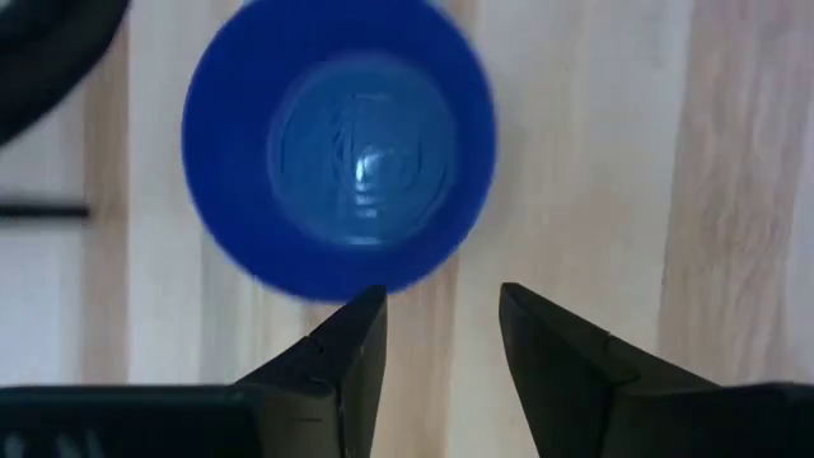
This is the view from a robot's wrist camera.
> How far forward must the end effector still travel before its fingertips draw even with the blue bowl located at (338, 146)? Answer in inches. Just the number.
4.0
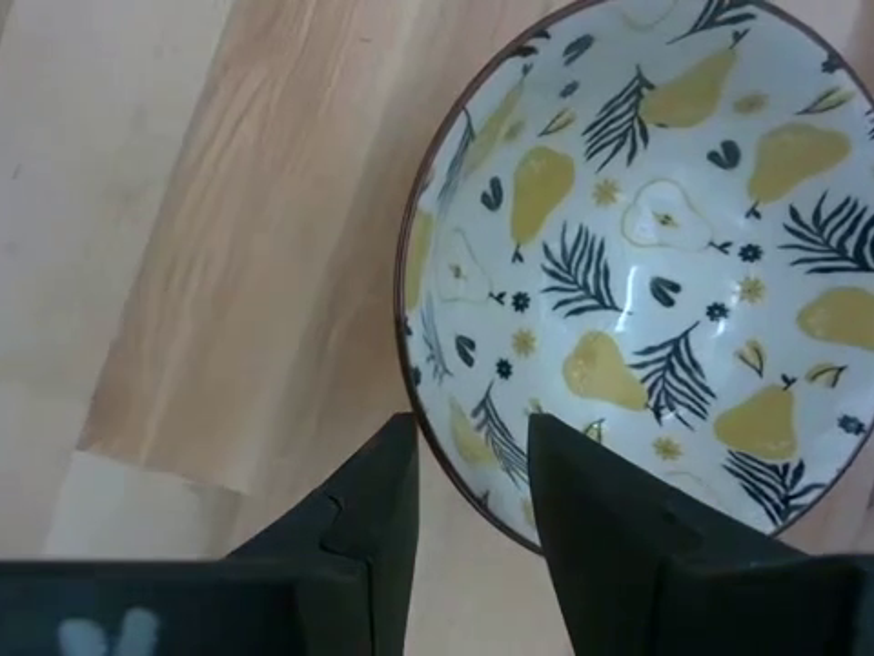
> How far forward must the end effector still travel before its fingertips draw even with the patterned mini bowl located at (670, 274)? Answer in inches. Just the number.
2.1
